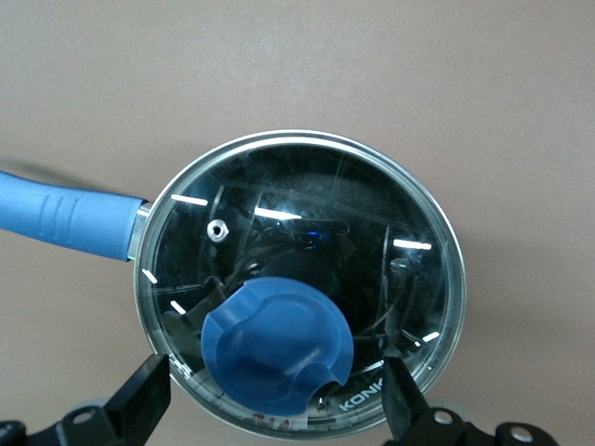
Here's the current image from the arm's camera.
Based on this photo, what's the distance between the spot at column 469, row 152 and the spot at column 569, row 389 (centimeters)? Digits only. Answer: 20.0
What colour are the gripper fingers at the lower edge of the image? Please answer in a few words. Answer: They are black.
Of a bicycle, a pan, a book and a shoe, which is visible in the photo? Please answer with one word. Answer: Pan
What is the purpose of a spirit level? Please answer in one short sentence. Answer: A spirit level shows whether a surface is horizontal or vertical.
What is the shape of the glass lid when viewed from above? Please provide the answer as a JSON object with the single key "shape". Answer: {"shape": "round"}
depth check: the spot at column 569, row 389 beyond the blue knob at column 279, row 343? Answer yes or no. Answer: Yes
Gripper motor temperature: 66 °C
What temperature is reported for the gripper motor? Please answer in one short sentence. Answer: The gripper motor temperature is 66 °C.
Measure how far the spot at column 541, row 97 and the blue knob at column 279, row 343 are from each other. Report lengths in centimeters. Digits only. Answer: 22.9
